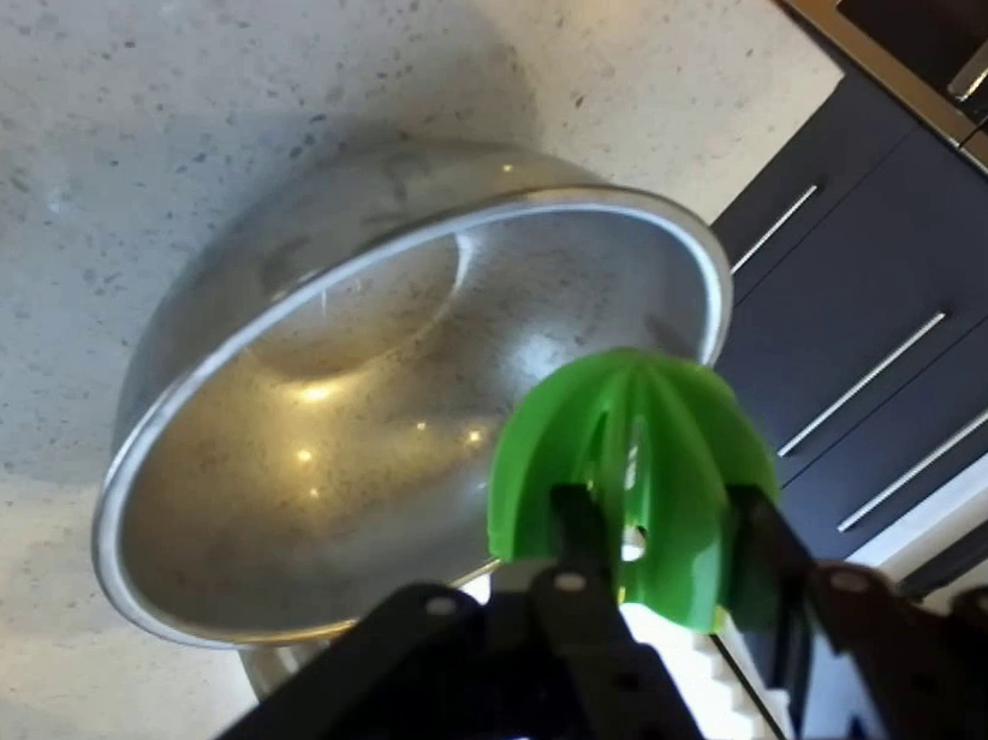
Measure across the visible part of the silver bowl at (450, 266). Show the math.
True size ≈ 16.9 cm
Edge pixels: (125, 614), (597, 178)
Size in the image = √((597 - 125)² + (614 - 178)²) = 643 px
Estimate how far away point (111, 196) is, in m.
0.225
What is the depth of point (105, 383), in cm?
27.7
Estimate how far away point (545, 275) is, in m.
0.301
